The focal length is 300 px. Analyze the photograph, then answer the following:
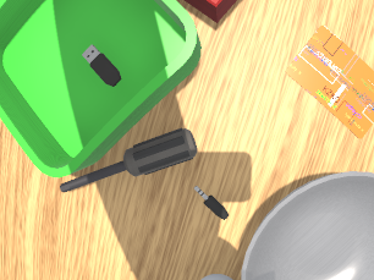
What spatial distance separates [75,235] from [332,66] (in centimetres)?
27.0

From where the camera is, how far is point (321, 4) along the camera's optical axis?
0.214 m

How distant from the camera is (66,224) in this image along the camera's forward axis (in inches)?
10.16

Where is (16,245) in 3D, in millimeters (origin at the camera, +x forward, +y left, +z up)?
(269, 182, -106)

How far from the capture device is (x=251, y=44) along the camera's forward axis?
22.5cm

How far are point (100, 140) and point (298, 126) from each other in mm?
150

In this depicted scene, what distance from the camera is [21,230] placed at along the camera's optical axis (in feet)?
0.872

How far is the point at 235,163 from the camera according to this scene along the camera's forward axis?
0.235 m

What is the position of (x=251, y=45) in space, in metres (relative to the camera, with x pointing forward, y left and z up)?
(0.225, -0.049, 0.075)

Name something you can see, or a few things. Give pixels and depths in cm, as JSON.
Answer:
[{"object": "plug", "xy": [213, 204], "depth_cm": 23.1}, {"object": "bowl", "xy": [334, 259], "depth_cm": 22.8}, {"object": "screwdriver", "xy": [144, 158], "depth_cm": 21.9}, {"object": "card", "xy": [340, 81], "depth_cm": 21.8}, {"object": "tray", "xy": [55, 38], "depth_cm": 24.0}]

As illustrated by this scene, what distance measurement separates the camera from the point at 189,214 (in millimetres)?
243

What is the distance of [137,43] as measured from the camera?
23.2 centimetres

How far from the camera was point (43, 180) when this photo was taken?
25.7 cm
